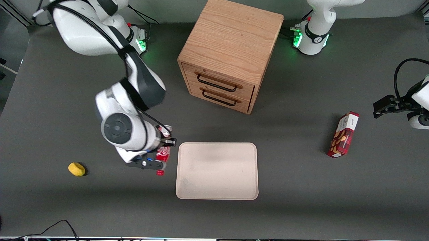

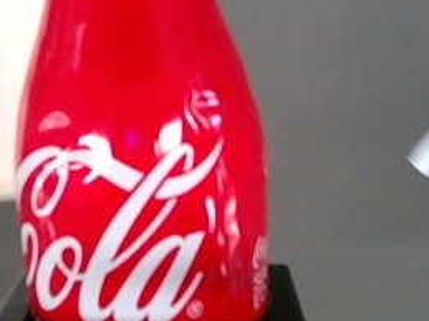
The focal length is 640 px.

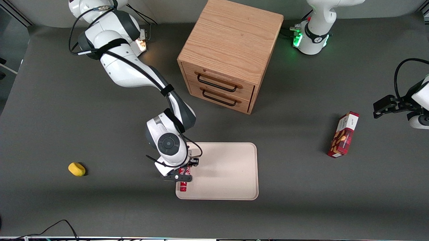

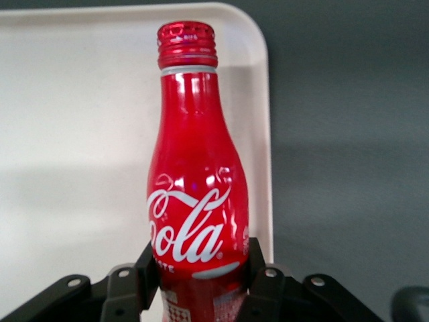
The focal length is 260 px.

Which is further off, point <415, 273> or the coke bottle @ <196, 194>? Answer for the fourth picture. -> point <415, 273>
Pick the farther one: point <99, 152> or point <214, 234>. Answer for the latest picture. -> point <99, 152>
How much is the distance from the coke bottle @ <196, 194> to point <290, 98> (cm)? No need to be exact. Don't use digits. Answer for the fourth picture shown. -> eleven centimetres
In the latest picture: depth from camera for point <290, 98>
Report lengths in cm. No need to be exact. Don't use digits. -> eighteen centimetres
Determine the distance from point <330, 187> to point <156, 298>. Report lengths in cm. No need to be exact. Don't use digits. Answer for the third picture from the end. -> twenty-nine centimetres
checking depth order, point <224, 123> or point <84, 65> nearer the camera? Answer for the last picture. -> point <224, 123>
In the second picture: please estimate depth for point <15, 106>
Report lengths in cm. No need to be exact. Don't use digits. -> thirty-six centimetres
